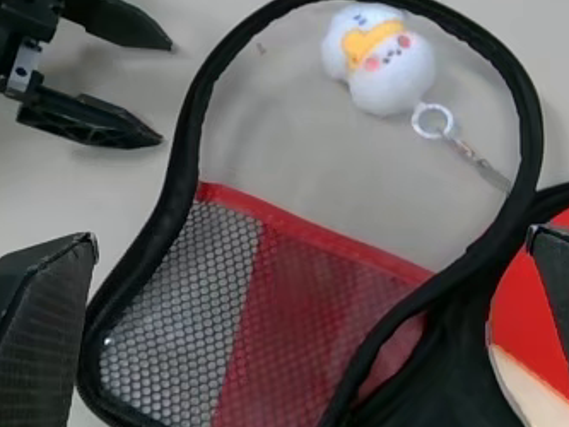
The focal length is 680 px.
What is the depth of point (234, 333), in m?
0.29
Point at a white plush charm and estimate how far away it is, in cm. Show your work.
Pixel: (383, 58)
Edge pixels: (338, 13), (418, 102)
Apparent size = sqrt((418 - 338)^2 + (102 - 13)^2) = 120 px
Real size ≈ 6.6 cm
Distance from the camera = focal length * real size / apparent size = 680 * 6.6 / 120 = 37.4 cm
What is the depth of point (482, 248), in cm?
29.2
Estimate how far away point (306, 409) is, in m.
0.27
